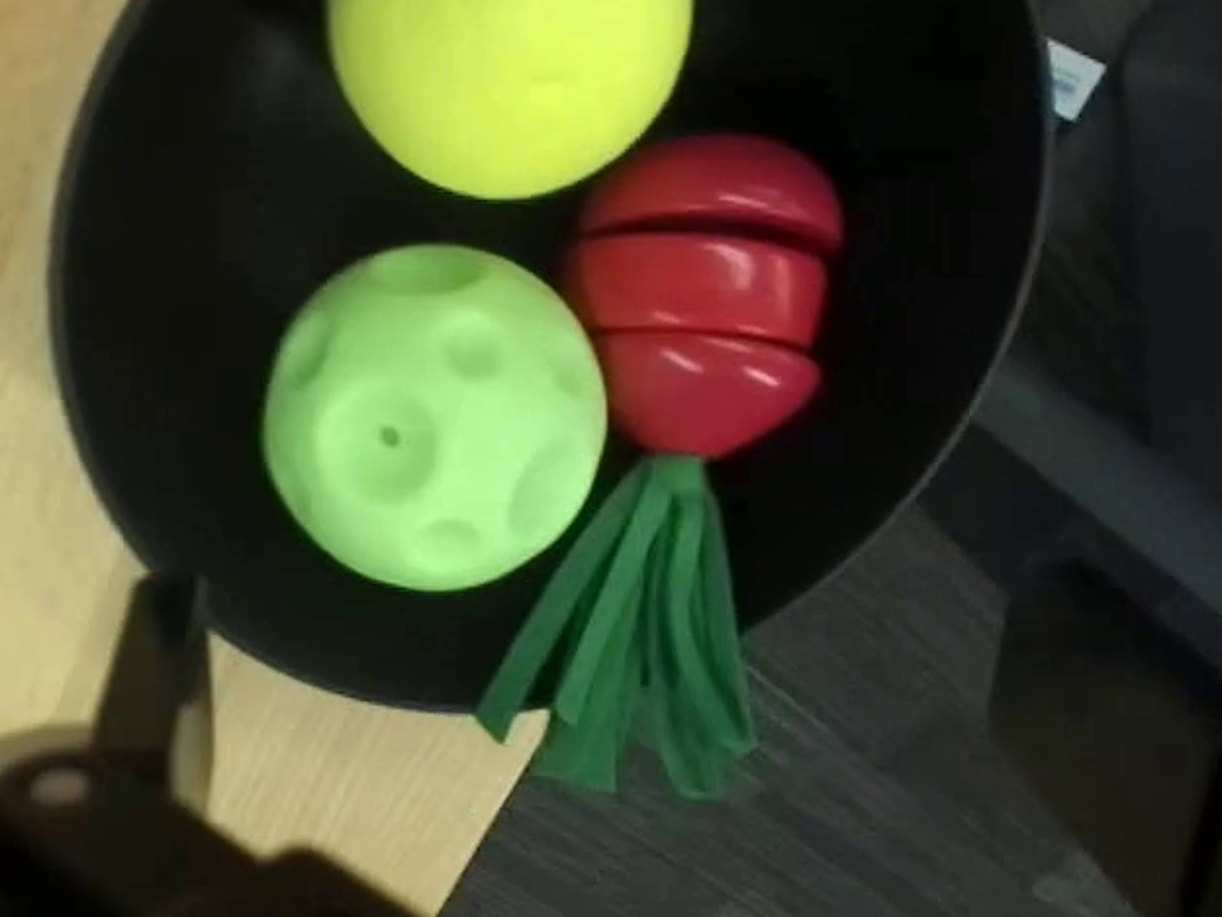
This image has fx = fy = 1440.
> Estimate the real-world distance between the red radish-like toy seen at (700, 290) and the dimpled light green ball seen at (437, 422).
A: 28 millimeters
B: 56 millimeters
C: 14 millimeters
B
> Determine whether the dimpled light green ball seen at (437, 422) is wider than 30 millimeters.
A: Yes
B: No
A
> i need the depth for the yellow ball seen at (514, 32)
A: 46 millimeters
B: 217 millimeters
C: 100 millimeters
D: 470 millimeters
B
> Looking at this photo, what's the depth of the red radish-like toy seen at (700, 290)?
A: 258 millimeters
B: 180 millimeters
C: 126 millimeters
A
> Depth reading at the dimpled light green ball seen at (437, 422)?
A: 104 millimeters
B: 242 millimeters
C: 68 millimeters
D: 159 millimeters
B
